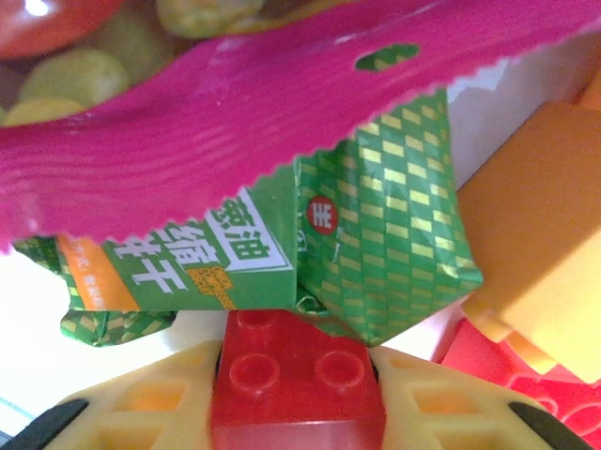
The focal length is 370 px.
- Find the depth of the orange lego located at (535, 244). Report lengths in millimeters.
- It's roughly 62 mm from the lens.
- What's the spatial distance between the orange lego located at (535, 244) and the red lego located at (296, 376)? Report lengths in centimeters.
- It's about 5.0 cm.
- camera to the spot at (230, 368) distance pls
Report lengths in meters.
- I'd say 0.071 m.
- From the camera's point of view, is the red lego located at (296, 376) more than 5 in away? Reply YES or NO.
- NO
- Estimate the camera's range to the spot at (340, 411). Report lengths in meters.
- It's roughly 0.067 m from the lens.
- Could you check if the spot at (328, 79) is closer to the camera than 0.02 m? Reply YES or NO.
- NO
